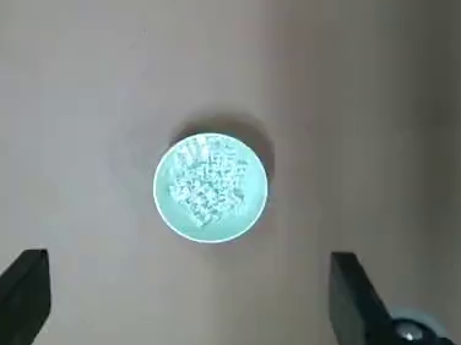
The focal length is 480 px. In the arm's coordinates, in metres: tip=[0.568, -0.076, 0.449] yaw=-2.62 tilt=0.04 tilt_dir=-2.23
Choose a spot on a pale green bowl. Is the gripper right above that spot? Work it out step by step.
Pale green bowl: pixel (236, 223)
Spot straight below the gripper: (205, 104)
Gap right in the image ≈ 0.036 m
Gap up in the image ≈ -0.145 m
Image right, in the arm's axes = (cos(yaw), sin(yaw)) = (cos(-2.62), sin(-2.62)) = (-0.867, -0.498)
Image up, in the arm's axes = (-sin(yaw), cos(yaw)) = (0.498, -0.867)
Move = gap right × image right + gap up × image up = 0.036 × (-0.867, -0.498) + (-0.145) × (0.498, -0.867) = (-0.103, 0.108) m
Goal = tip + move = (0.568, -0.076) + (-0.103, 0.108) = (0.465, 0.032) m
Distance to move = √((-0.103)² + 0.108²) = 0.149 m
Lined up (within 0.02 m)? 0.149 ≥ 0.02, so no
